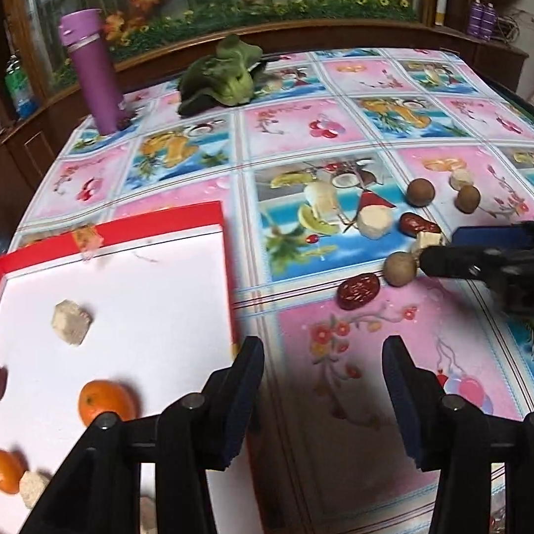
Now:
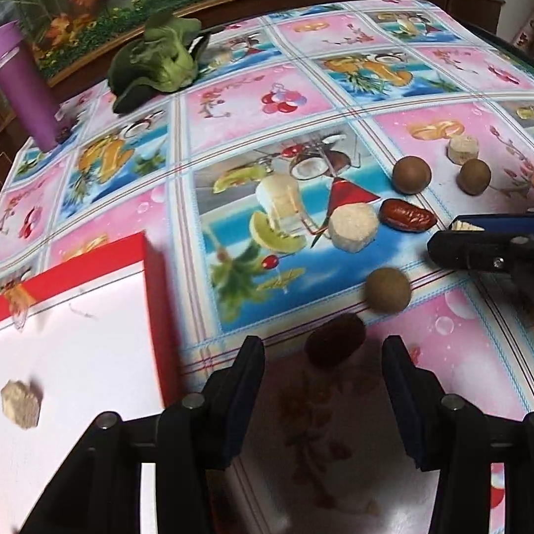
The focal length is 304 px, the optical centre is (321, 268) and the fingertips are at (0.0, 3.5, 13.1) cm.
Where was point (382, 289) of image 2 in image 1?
[395, 266]
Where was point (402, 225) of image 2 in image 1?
[411, 233]
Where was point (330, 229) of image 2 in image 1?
[358, 222]
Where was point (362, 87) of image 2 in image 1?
[390, 125]
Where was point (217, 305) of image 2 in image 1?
[269, 263]
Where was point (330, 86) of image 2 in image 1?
[364, 122]
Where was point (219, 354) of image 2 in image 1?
[268, 296]
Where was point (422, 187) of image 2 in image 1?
[428, 201]
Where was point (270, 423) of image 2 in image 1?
[301, 347]
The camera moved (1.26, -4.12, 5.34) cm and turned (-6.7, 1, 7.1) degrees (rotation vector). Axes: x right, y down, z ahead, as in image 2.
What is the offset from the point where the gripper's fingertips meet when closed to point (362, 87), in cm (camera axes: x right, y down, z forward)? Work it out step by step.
In image 1: (390, 125)
Lens distortion: too large to triangulate
Estimated depth ≈ 24.1 cm
Right of the camera ≈ 3.8 cm
Down from the camera ≈ -16.5 cm
From the fingertips = (right, down, depth) - fingertips = (3.8, -16.5, 24.1) - (0.0, 3.5, 13.1) = (3.8, -20.0, 11.0) cm
Would closing now pinch that exact spot? no
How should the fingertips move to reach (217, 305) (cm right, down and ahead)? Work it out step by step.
In image 1: (269, 263)
Lens distortion: small
Without the rotation = (269, 263) rotated by (6.7, -1, -7.1) degrees = (261, 234)
Disparity in y = 234 - 305 = -71 px
Pixels from centre = 234 - 268 = -34 px
Depth = (focal length * move down - pixels from centre * move ahead) / disparity = (304 * (-4.12) - (-34) * 5.34) / (-71) = (-1252.48 - (-181.56)) / (-71) = -1070.92 / (-71) = 15.1 cm
Right of the camera ≈ -5.4 cm
Down from the camera ≈ 2.0 cm
From the fingertips = (right, down, depth) - fingertips = (-5.4, 2.0, 15.1) - (0.0, 3.5, 13.1) = (-5.4, -1.5, 2.0) cm
Would closing now pinch that exact spot? no
